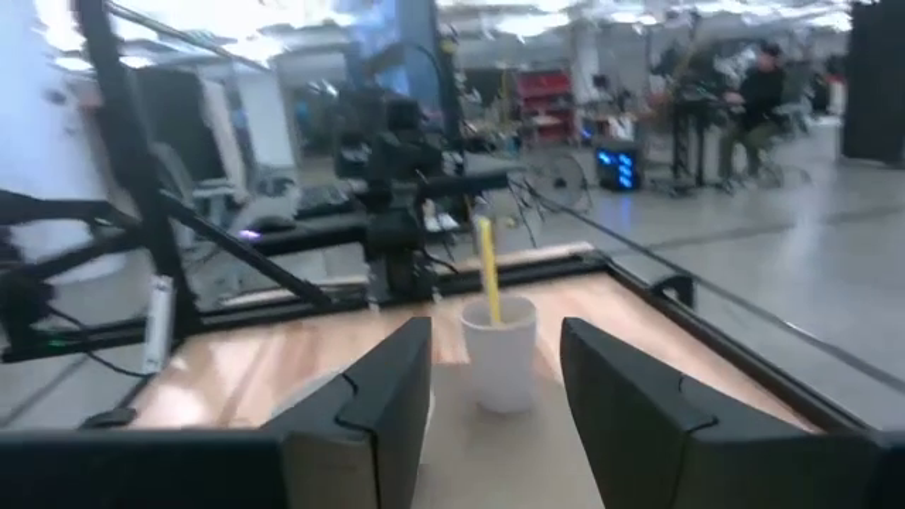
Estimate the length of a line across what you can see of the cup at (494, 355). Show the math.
True size: about 6.3 cm
Edges: (470, 357), (533, 352)
Size in pixels = sqrt((533 - 470)^2 + (357 - 352)^2) = 63 px
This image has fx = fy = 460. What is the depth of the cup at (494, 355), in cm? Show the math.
Distance = focal length * true size / size in pixels = 460 * 6.3 / 63 = 46.0 cm
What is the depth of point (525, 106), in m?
5.13
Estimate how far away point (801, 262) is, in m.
2.85
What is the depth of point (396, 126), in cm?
62.1
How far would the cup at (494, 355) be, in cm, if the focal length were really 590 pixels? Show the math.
Distance = focal length * true size / size in pixels = 590 * 6.3 / 63 = 59.0 cm
